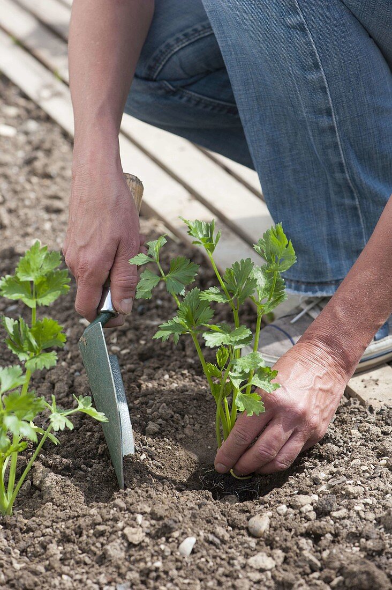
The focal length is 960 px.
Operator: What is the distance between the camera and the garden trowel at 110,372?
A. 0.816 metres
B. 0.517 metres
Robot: A.
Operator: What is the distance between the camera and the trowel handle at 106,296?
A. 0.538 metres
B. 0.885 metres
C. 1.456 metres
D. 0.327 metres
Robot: B.
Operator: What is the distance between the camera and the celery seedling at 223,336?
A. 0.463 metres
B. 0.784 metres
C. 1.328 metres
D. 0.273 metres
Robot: B.
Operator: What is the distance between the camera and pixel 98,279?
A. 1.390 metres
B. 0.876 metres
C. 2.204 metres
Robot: B.
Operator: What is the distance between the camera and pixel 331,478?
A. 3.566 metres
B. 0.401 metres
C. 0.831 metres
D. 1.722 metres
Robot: C.
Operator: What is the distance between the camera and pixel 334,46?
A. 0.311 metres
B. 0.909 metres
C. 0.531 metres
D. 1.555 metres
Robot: B.
